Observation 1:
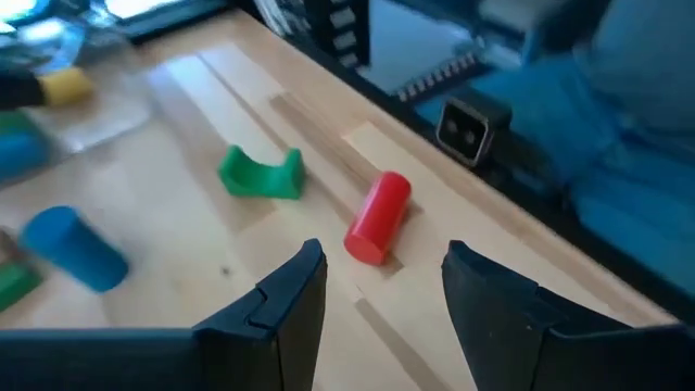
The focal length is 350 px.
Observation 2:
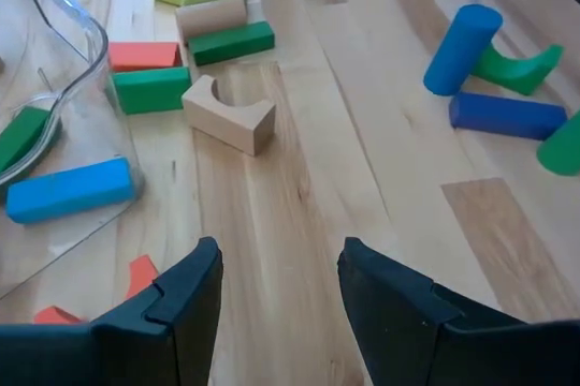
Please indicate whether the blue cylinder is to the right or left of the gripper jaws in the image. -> right
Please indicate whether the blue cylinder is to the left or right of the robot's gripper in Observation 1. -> left
